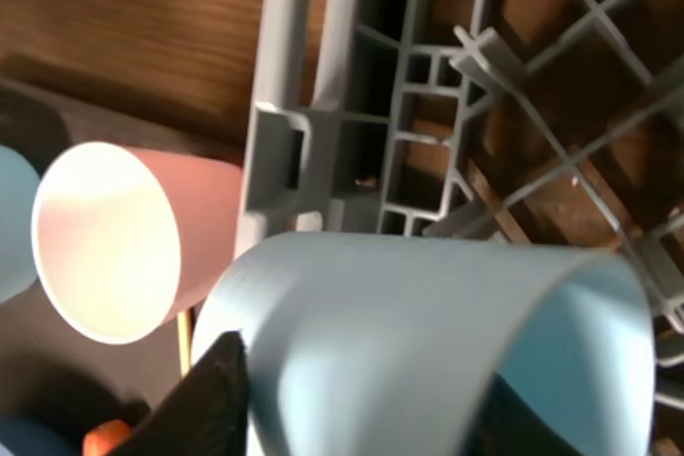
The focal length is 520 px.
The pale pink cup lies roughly seventeen centimetres from the fingertips.
